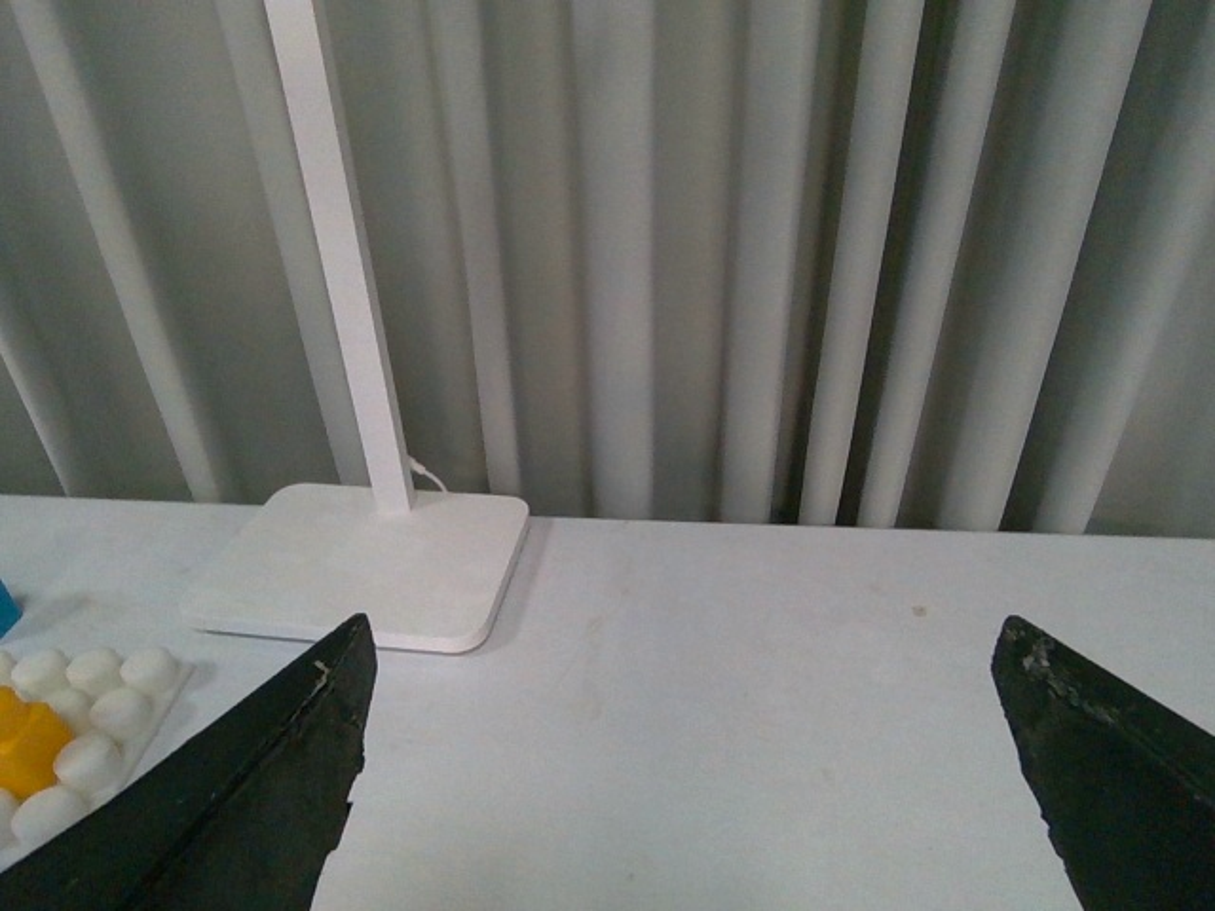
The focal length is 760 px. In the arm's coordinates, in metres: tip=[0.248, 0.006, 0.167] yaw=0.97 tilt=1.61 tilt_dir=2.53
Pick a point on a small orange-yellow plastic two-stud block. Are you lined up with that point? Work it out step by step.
Small orange-yellow plastic two-stud block: at (35, 731)
Going straight down, the gripper lands: below the image
Offset right in the image ≈ -0.292 m
Offset up in the image ≈ 0.183 m
Image right, in the arm's axes = (cos(yaw), sin(yaw)) = (cos(0.97), sin(0.97)) = (0.565, 0.825)
Image up, in the arm's axes = (-sin(yaw), cos(yaw)) = (-0.825, 0.565)
Move = offset right * image right + offset up * image up = -0.292 * (0.565, 0.825) + 0.183 * (-0.825, 0.565) = (-0.316, -0.138) m
Goal = tip + move = (0.248, 0.006) + (-0.316, -0.138) = (-0.068, -0.132) m
Length of the move = sqrt((-0.316)^2 + (-0.138)^2) = 0.345 m
Lined up (within 0.02 m)? 0.345 >= 0.02, so no
